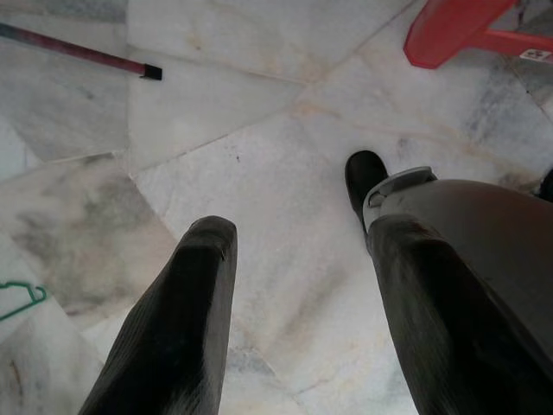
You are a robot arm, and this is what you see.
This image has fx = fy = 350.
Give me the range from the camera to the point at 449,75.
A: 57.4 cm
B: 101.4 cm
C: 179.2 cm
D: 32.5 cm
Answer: A
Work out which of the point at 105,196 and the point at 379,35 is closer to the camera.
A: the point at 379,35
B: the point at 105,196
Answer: A
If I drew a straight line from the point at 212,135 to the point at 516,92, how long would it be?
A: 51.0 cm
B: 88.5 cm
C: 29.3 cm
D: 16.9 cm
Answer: A
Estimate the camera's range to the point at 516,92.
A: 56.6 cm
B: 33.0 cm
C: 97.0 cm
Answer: A
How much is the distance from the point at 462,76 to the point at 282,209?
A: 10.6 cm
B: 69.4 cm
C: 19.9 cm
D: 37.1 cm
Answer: D
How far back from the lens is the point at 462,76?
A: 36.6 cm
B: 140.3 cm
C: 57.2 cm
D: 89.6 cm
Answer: C
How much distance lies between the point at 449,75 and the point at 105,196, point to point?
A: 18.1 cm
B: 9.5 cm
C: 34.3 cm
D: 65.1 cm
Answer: D
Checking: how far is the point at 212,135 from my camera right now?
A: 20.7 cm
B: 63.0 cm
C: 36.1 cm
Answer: B
